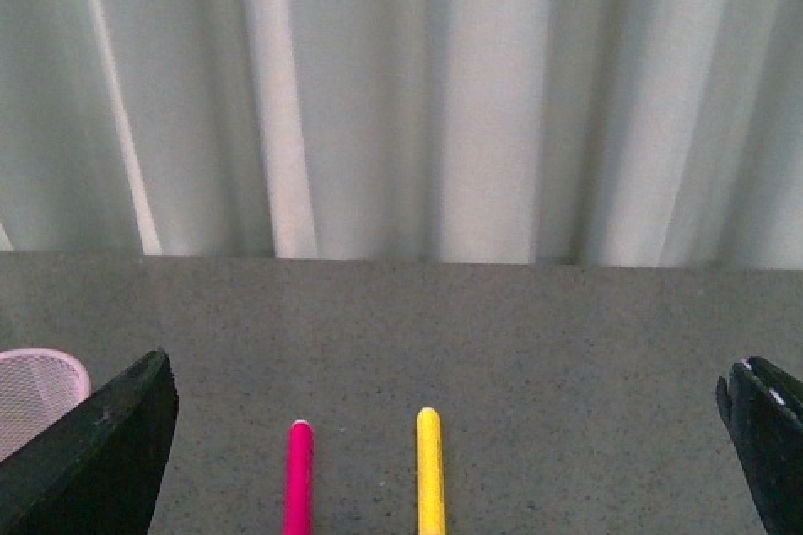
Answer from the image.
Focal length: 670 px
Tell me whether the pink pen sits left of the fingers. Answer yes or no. Yes
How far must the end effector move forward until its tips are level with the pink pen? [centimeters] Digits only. 23.0
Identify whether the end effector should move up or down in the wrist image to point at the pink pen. down
